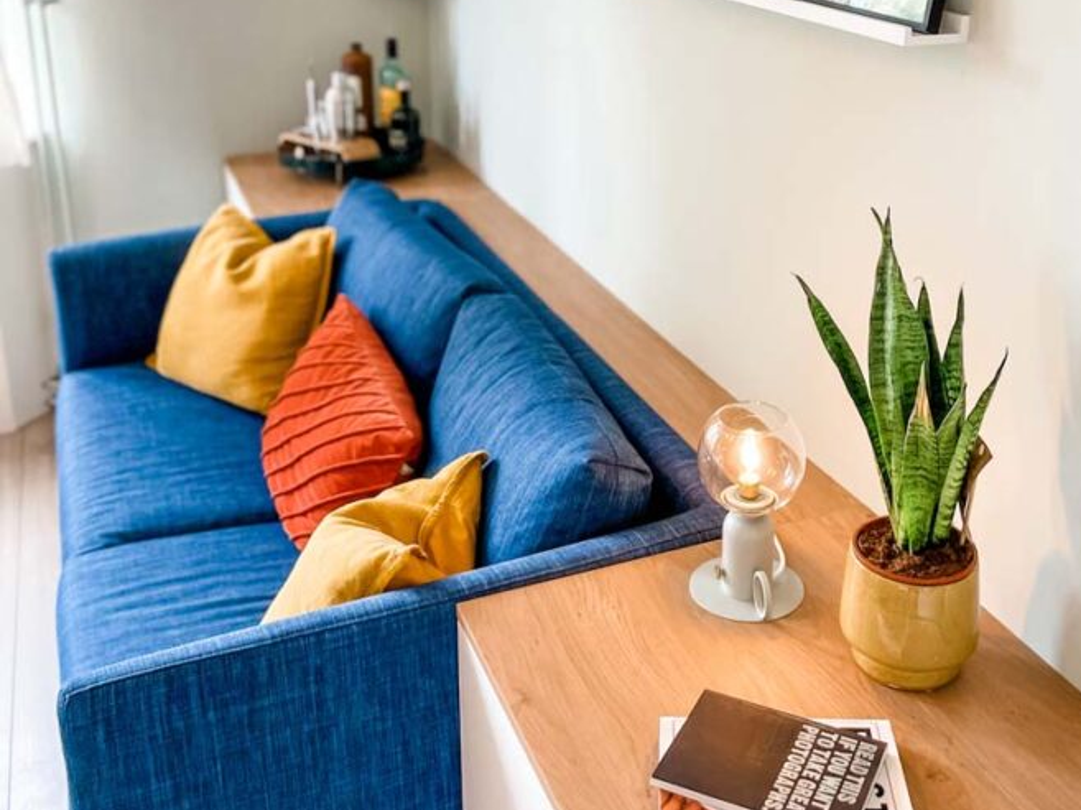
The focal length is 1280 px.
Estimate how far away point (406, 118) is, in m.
3.62
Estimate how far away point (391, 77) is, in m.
3.69
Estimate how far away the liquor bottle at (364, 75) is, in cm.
372.0
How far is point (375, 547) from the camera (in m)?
1.80
